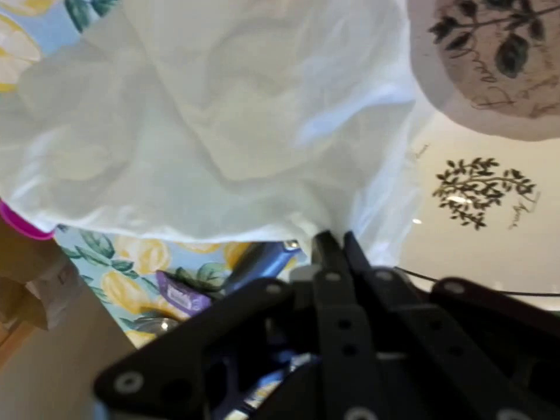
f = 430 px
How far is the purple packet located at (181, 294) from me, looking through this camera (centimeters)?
Depth: 47.3 centimetres.
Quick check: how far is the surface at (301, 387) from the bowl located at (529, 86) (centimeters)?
I get 22.9 centimetres.
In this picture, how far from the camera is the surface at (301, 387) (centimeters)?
Roughly 8.7 centimetres.
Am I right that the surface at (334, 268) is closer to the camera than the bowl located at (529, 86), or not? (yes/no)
Yes.
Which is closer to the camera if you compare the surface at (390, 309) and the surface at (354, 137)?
Closer: the surface at (390, 309)
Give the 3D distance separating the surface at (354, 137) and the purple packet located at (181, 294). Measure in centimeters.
Just about 37.5 centimetres.
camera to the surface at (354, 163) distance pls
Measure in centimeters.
Around 14.5 centimetres.
